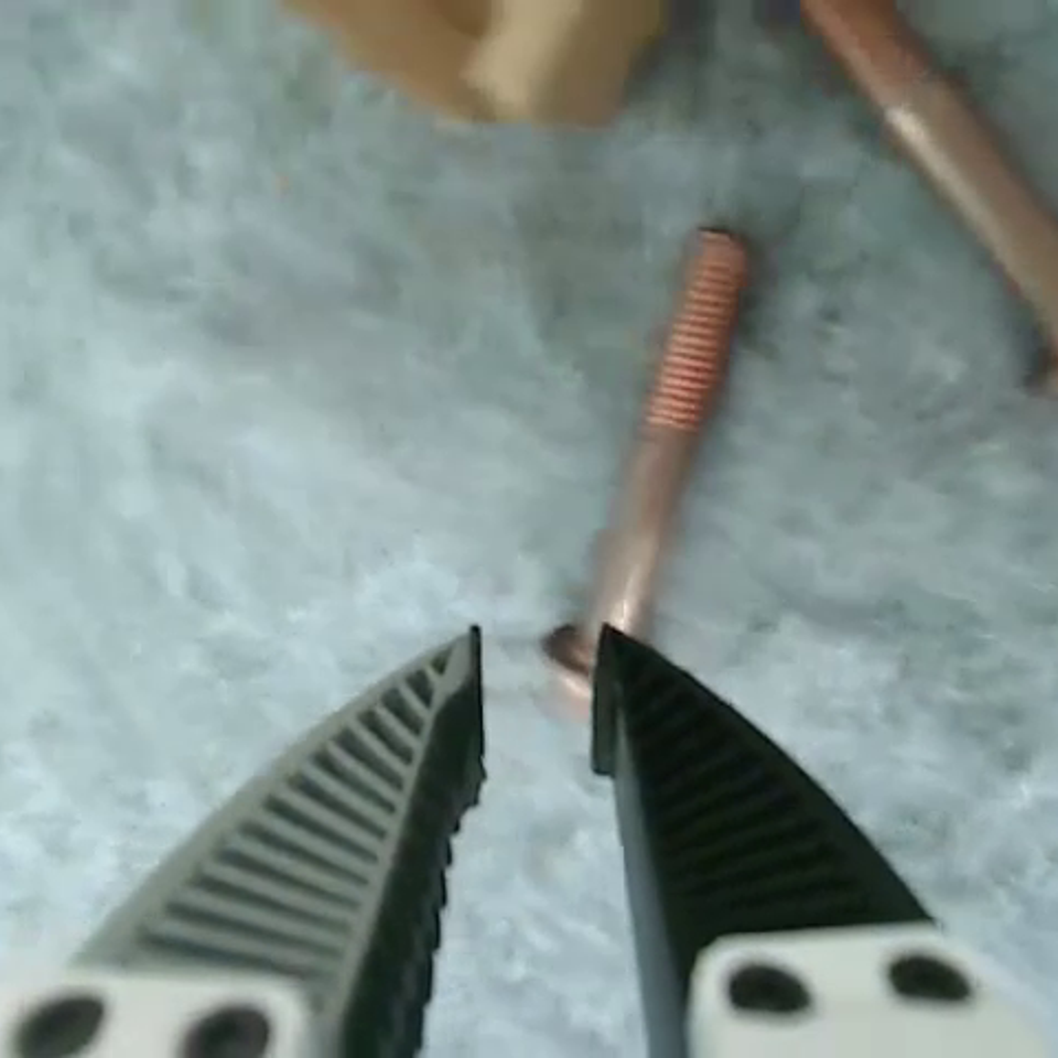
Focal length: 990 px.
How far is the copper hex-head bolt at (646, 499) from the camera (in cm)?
16.4
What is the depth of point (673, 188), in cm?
15.0
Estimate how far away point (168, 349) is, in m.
0.176
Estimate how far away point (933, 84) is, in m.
0.133
